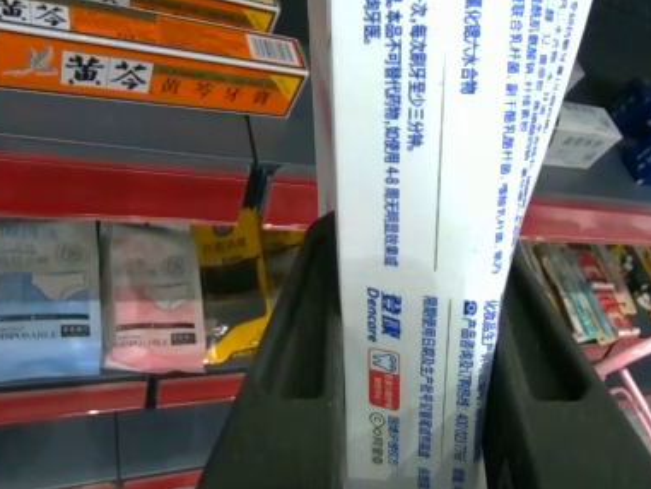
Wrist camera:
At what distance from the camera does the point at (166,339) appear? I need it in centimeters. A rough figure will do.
69 cm
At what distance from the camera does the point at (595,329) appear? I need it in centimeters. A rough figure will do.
105 cm
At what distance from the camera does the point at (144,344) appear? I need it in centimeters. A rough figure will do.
68 cm
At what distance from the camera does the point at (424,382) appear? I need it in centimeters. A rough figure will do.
9 cm
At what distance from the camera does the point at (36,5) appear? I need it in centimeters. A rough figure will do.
32 cm
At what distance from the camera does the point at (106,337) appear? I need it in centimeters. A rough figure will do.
67 cm
